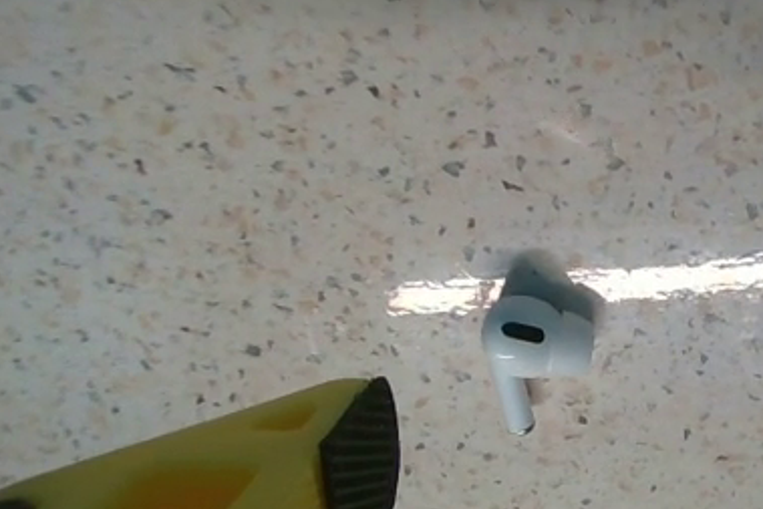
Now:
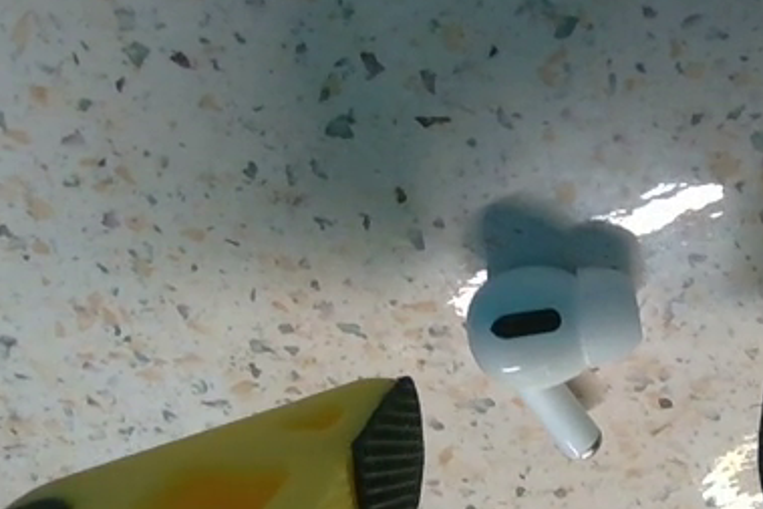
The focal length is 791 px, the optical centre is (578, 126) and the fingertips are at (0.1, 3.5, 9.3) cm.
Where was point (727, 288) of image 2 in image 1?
[651, 358]
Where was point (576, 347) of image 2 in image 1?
[546, 357]
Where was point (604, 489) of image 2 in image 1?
[518, 465]
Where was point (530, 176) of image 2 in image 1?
[557, 242]
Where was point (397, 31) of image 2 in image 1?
[515, 127]
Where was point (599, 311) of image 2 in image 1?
[569, 340]
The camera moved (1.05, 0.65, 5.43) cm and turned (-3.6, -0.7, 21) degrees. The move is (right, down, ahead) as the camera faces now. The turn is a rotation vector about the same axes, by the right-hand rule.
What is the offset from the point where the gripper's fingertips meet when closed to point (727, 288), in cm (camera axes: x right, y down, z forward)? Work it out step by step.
Match in image 1: (651, 358)
Lens distortion: small
With the camera's turn undone = (651, 358) rotated by (3.6, 0.7, -21) degrees = (728, 264)
Disparity in y = 264 - 288 = -24 px
Pixels from centre = 264 - 126 = 138 px
Depth = (focal length · move down - pixels from centre · move ahead) / disparity = (791 · 0.65 - 138 · 5.43) / (-24) = (514.15 - 749.34) / (-24) = -235.19 / (-24) = 9.8 cm
Right of the camera = (x - centre x) · depth / focal length = (727 - 578) · 9.8 / 791 = 1.8 cm
Down from the camera = (y - centre y) · depth / focal length = (288 - 126) · 9.8 / 791 = 2.0 cm
Offset = (right, down, depth) - fingertips = (1.8, 2.0, 9.8) - (0.1, 3.5, 9.3) = (1.7, -1.5, 0.5) cm
Would the fingertips close on that exact spot? maybe
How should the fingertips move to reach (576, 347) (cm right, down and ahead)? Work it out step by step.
Match in image 1: (546, 357)
Lens distortion: small
With the camera's turn undone = (546, 357) rotated by (3.6, 0.7, -21) degrees = (631, 300)
Disparity in x = 631 - 576 = 55 px
Pixels from centre = 631 - 578 = 53 px
Depth = (focal length · move right - pixels from centre · move ahead) / disparity = (791 · 1.05 - 53 · 5.43) / 55 = (830.55 - 287.79) / 55 = 542.76 / 55 = 9.9 cm
Right of the camera = (x - centre x) · depth / focal length = (576 - 578) · 9.9 / 791 = 0.0 cm
Down from the camera = (y - centre y) · depth / focal length = (347 - 126) · 9.9 / 791 = 2.8 cm
Offset = (right, down, depth) - fingertips = (0.0, 2.8, 9.9) - (0.1, 3.5, 9.3) = (-0.1, -0.7, 0.6) cm
Would the fingertips close on that exact spot? maybe
